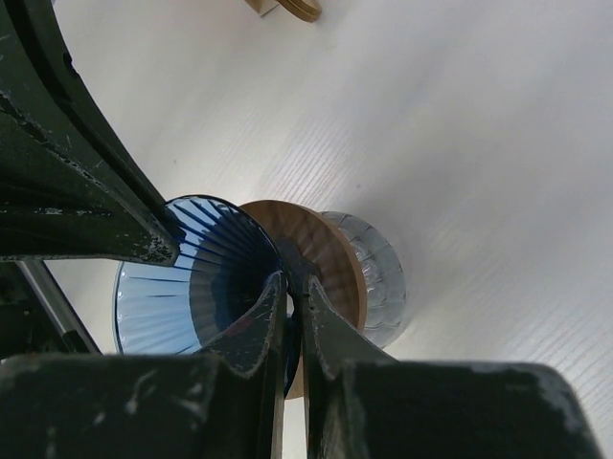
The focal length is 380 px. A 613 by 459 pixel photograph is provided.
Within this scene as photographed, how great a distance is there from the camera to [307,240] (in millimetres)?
180

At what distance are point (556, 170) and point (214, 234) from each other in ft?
0.667

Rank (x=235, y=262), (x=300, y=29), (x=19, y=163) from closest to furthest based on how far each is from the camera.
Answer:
(x=19, y=163) → (x=235, y=262) → (x=300, y=29)

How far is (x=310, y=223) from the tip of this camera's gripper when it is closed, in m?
0.041

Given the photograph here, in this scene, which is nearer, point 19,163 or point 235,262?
point 19,163

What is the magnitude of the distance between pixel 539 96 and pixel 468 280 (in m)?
0.123

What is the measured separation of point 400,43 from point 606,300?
0.692 ft

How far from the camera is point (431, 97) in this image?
0.257 meters

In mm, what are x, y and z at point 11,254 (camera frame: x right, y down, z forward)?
(-108, 8, 136)

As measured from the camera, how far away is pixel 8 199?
0.412 feet

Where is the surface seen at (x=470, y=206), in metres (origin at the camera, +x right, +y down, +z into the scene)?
(0.107, -0.017, 0.244)

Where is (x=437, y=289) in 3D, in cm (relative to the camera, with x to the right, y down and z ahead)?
(8.8, 3.8, 25.2)

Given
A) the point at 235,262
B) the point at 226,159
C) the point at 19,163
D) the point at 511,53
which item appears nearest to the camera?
the point at 19,163

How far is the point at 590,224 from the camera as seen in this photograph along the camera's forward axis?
0.216 meters

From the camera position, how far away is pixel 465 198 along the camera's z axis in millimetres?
246

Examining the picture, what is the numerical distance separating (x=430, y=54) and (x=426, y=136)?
5.7 centimetres

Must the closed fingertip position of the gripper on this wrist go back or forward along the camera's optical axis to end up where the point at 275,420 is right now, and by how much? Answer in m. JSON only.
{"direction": "back", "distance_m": 0.095}

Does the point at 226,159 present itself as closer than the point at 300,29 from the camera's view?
No

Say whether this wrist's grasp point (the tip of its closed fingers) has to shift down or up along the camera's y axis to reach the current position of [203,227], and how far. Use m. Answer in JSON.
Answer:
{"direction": "up", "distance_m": 0.023}

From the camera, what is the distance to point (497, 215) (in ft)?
0.779

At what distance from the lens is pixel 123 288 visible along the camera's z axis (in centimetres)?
17.0

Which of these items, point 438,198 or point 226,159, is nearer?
point 438,198

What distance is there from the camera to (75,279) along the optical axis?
0.423m

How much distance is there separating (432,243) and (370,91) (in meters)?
0.120

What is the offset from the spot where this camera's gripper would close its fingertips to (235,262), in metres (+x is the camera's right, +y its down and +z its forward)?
(-0.032, -0.005, 0.038)

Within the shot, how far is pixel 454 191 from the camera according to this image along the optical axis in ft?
0.817

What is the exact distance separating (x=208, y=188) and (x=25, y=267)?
0.296 m
